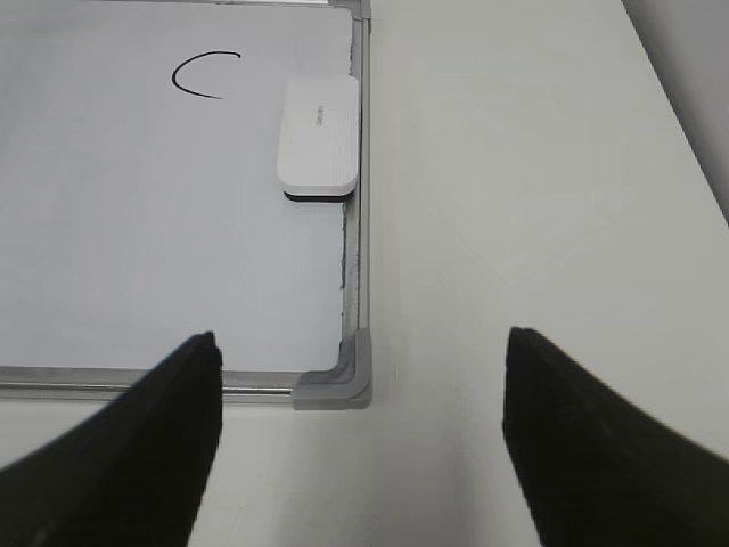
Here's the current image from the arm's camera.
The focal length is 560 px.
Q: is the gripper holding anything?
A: no, it's empty.
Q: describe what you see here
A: a whiteboard with a grey frame lies on a pale, plain surface, with a curved black marker line drawn on it. a white rounded block with a dark underside sits on the board near its right edge. two dark, blurry gripper fingers poke in from the bottom.
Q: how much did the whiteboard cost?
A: i can't tell its price from the photo.
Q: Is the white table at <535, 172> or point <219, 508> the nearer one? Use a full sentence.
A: Of the white table at <535, 172> and point <219, 508>, the shallower in depth is point <219, 508>.
